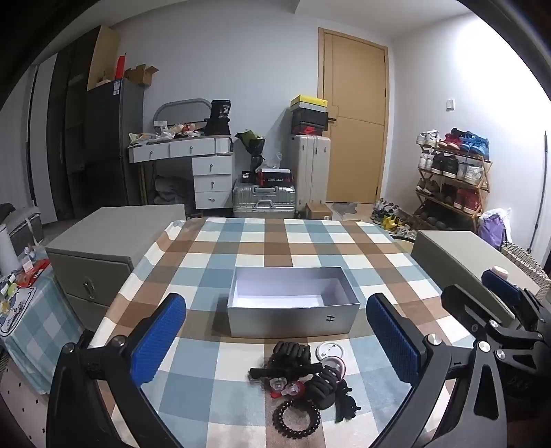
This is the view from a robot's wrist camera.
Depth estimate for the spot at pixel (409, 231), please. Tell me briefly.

1.51 meters.

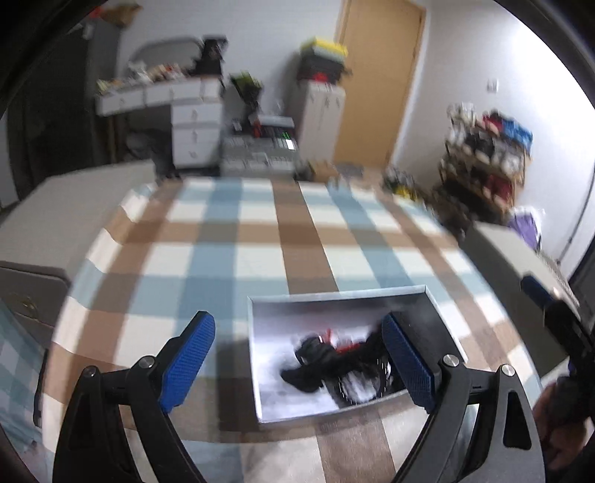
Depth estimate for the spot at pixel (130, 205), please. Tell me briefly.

0.33 meters.

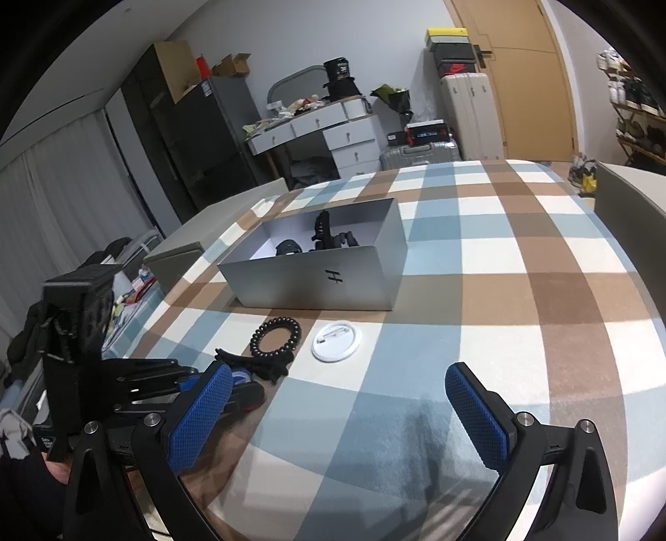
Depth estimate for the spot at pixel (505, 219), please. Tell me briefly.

0.26 meters.

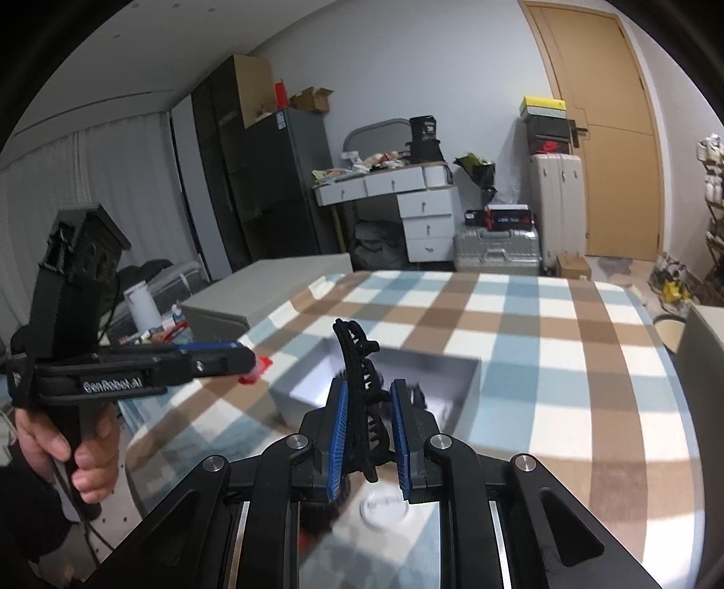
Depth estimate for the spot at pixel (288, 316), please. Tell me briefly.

0.55 meters.

